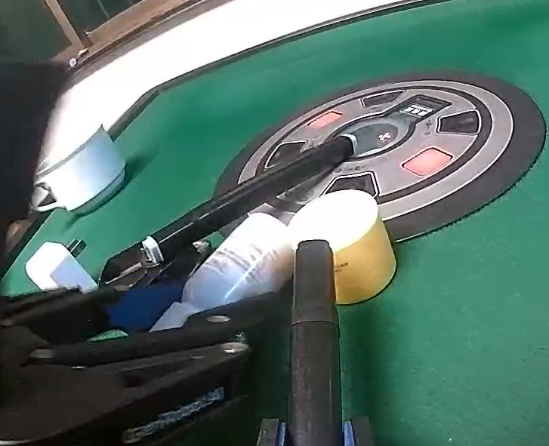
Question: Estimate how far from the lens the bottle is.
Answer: Estimated at 7.6 inches.

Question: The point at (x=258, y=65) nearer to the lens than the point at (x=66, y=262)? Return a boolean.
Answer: false

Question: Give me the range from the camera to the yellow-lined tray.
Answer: I can't find the yellow-lined tray in this picture.

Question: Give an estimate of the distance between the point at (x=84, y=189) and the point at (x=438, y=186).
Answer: Estimated: 12.7 inches.

